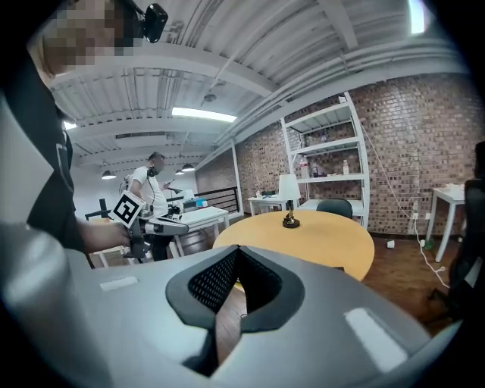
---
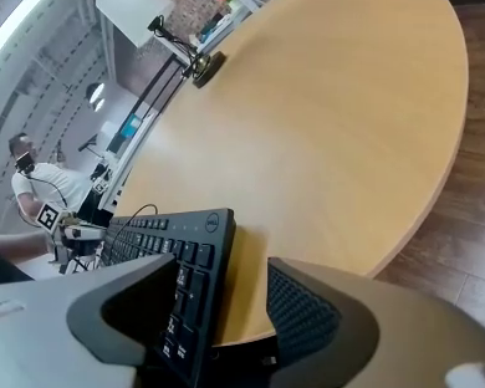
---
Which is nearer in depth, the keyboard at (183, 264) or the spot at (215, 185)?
The keyboard at (183, 264), I think.

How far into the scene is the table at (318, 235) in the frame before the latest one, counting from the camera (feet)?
The depth is 2.0 feet.

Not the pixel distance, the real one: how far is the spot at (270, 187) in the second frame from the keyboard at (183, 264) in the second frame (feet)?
That's roughly 0.3 feet.

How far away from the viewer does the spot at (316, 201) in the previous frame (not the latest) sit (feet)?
Maybe 5.7 feet.

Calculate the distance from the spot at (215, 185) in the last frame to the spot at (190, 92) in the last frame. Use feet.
It comes to 1.7 feet.

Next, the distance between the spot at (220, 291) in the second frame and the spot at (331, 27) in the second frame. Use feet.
Around 1.0 feet.

